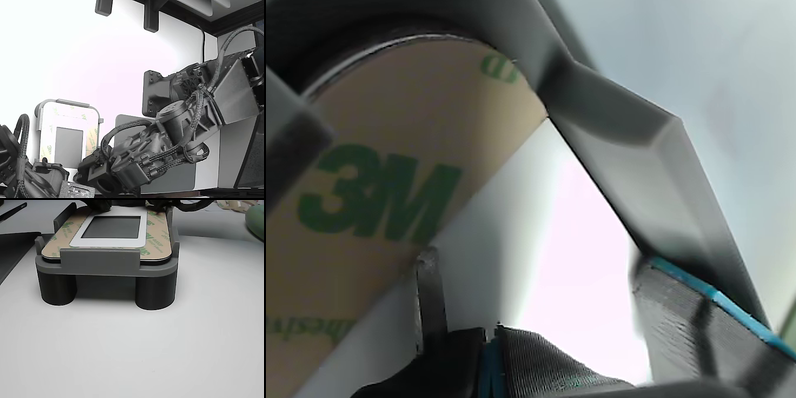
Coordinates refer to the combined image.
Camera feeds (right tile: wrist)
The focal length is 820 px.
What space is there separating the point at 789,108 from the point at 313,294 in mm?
327

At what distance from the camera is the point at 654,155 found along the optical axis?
0.360 ft

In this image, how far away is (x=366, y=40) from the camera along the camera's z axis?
0.302ft

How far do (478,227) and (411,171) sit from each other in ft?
0.060

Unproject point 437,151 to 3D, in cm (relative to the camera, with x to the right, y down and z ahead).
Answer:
(-1.2, -0.6, 10.4)

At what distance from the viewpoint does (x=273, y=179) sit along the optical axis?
72mm

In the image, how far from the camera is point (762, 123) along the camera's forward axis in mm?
371

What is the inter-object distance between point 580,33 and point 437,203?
0.548 feet

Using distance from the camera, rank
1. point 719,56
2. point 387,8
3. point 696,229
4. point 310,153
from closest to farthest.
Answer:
1. point 310,153
2. point 387,8
3. point 696,229
4. point 719,56

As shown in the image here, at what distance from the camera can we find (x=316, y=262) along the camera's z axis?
0.322 feet

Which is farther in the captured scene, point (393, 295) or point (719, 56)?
point (719, 56)

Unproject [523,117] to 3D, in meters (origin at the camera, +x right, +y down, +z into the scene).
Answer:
(-0.001, -0.011, 0.112)

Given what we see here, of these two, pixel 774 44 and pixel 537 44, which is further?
pixel 774 44

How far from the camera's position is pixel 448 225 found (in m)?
0.113

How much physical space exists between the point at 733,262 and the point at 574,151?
3.9 centimetres

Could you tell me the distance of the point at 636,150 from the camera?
0.361ft

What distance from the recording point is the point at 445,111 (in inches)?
4.00

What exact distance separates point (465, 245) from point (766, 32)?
0.257 meters

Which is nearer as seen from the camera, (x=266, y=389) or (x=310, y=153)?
(x=310, y=153)

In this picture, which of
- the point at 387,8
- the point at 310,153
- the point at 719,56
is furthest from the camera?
the point at 719,56

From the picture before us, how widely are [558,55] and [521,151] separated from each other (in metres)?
0.016

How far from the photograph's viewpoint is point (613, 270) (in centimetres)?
14.6

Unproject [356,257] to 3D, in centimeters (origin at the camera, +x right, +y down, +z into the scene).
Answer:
(-2.3, 0.7, 10.3)
